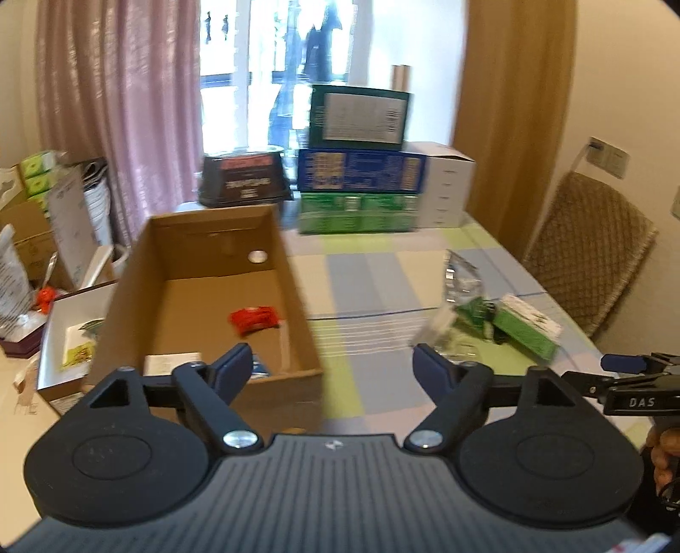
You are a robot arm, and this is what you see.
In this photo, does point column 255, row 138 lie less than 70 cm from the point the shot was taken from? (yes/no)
no
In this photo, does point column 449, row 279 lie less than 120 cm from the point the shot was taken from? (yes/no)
yes
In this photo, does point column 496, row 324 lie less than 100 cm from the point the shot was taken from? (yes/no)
yes
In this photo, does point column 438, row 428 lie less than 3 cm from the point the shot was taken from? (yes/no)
no
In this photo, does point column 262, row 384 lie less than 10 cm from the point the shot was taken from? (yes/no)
no
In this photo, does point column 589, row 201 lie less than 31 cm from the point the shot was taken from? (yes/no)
no
